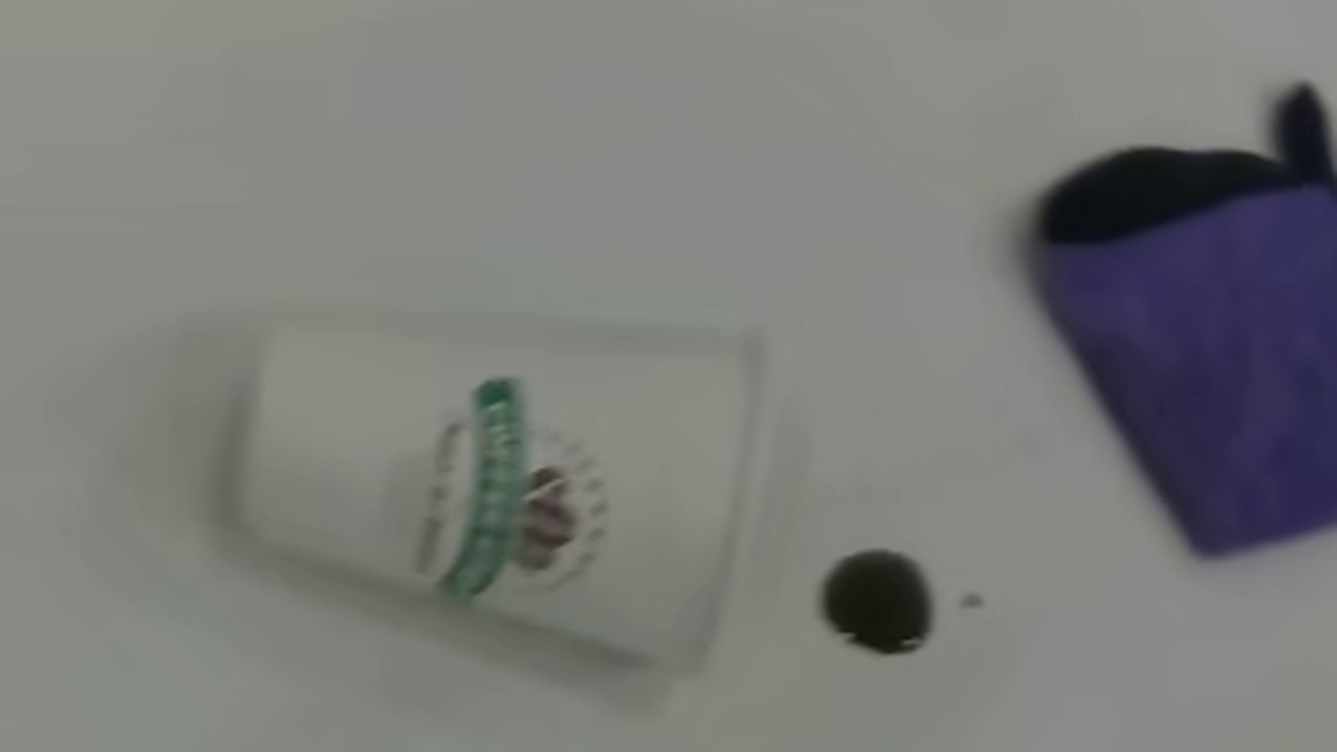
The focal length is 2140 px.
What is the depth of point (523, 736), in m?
0.549
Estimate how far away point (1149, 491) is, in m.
0.624
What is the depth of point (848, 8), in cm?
66.4
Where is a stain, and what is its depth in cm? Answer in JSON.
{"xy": [880, 610], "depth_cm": 58.8}
